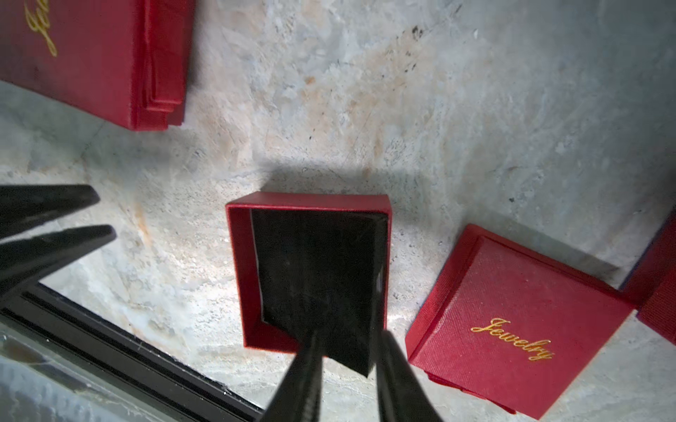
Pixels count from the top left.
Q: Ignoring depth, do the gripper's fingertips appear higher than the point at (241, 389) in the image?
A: yes
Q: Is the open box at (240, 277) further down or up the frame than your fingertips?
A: up
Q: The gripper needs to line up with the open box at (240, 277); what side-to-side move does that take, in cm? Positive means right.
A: -6
